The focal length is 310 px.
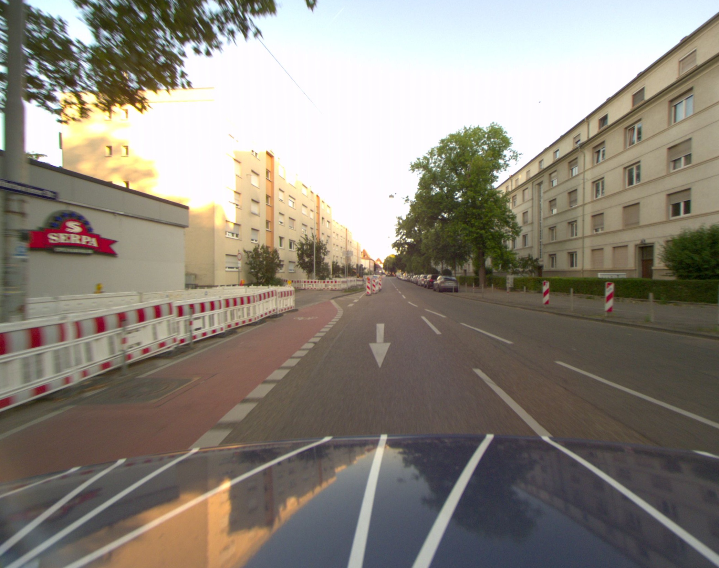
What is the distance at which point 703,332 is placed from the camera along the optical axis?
7.37 metres

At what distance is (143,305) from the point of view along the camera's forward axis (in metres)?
9.37

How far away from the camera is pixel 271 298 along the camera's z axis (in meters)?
12.6

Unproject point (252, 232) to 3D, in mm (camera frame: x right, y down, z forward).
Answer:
(-10035, -4947, 30622)

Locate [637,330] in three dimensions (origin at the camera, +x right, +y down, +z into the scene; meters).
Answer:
(7.96, 1.35, 8.37)

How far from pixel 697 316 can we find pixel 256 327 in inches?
608

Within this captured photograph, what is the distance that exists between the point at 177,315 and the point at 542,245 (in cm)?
3914

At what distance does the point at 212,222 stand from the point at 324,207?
32504mm

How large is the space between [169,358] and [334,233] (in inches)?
2676

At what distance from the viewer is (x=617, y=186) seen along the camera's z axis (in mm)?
23081

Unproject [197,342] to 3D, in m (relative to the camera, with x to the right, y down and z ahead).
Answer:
(-3.82, 1.38, 7.86)

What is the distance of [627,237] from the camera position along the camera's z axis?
2201cm

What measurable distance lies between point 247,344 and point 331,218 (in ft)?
176

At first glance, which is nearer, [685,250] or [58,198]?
[58,198]

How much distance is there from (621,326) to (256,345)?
10.5 m

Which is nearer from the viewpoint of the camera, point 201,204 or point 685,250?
point 685,250

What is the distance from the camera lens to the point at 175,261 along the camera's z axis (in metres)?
13.5

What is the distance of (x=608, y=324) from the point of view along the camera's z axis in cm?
939

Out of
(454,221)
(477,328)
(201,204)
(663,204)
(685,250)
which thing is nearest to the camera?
(477,328)

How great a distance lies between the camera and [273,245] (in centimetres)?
3542

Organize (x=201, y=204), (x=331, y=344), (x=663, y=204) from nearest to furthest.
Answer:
(x=331, y=344) < (x=663, y=204) < (x=201, y=204)

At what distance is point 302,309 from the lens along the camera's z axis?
17099 mm

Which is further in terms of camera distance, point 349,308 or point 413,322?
point 349,308
